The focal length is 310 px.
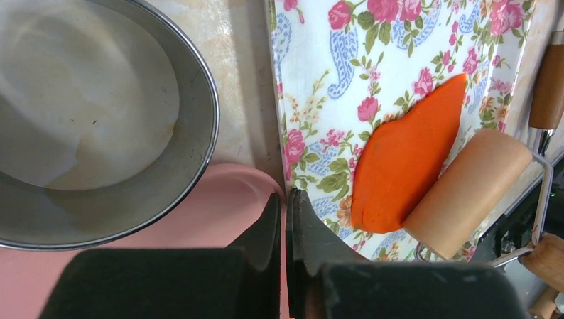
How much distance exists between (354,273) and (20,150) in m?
0.114

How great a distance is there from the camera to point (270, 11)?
0.122m

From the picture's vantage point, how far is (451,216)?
0.208m

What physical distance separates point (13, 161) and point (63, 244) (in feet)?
0.106

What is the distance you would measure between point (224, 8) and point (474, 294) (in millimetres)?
121

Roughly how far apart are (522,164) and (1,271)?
0.913 feet

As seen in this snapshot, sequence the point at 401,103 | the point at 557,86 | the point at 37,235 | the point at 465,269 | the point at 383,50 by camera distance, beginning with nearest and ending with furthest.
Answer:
the point at 465,269
the point at 37,235
the point at 383,50
the point at 401,103
the point at 557,86

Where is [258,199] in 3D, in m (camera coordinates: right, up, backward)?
(-0.012, -0.020, -0.154)

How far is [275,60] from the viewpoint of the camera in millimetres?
132

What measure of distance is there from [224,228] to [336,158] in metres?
0.073

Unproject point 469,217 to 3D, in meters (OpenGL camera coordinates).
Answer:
(0.129, -0.040, -0.206)

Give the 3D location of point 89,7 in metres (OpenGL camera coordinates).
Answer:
(-0.061, 0.048, -0.097)

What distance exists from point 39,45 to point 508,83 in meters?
0.292

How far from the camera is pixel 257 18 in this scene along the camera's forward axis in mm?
126

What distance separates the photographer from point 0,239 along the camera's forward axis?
0.291ft

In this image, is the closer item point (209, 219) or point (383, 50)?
point (209, 219)

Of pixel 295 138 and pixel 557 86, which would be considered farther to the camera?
pixel 557 86

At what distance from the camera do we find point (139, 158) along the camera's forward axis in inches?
4.75

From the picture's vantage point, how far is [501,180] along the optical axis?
20.1 cm

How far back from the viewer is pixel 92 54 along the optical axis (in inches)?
4.01

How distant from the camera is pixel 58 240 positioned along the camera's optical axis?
0.097 metres

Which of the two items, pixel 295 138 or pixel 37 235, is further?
pixel 295 138

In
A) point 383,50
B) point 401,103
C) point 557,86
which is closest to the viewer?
point 383,50
